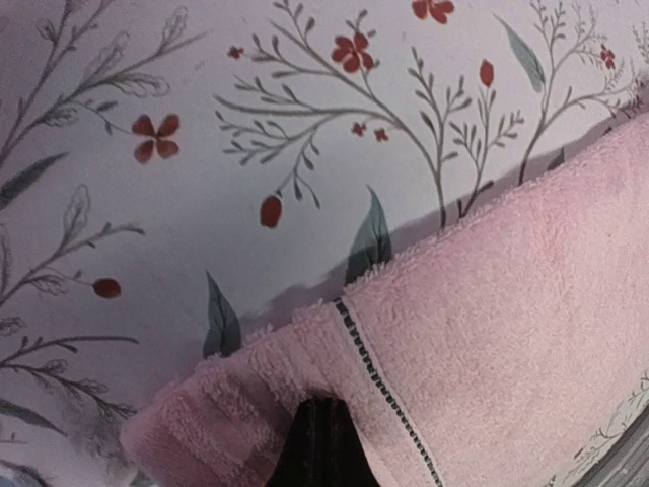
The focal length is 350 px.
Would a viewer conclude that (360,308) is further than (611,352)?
No

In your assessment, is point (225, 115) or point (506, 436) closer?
point (225, 115)

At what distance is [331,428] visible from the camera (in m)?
0.08

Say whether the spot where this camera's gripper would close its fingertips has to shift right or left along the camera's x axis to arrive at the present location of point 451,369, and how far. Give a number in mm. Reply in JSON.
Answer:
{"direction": "right", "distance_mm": 43}

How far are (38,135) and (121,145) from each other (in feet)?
0.09

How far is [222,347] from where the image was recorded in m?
0.09

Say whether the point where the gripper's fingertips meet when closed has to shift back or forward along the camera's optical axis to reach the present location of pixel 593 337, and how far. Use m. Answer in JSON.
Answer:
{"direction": "forward", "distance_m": 0.025}

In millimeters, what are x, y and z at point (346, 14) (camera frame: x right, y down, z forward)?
(7, -64, 85)

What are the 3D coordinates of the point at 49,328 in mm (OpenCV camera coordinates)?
(-79, 26, 77)

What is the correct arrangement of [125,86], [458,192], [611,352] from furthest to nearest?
[611,352] > [458,192] > [125,86]

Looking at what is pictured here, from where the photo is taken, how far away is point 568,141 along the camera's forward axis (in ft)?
0.35

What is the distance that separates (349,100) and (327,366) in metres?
0.07

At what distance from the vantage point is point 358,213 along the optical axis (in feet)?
0.30

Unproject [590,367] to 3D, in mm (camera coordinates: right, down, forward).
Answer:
(127, 61, 121)

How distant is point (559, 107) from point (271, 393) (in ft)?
0.47

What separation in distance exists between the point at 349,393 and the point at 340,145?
2.85 inches

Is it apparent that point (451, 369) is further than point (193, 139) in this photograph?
Yes

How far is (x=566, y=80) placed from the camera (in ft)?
0.34

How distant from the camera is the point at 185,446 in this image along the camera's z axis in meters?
0.09

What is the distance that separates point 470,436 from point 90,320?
0.14 metres

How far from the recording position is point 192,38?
0.08 metres

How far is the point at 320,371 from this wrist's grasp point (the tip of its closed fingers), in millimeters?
13

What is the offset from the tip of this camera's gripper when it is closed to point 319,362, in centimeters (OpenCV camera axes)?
(-0.1, -1.6, 0.2)

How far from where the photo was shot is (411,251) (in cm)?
9.7

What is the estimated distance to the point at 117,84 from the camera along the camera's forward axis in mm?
75

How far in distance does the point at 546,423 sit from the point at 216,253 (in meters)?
0.16

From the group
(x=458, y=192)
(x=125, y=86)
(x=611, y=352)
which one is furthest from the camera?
(x=611, y=352)
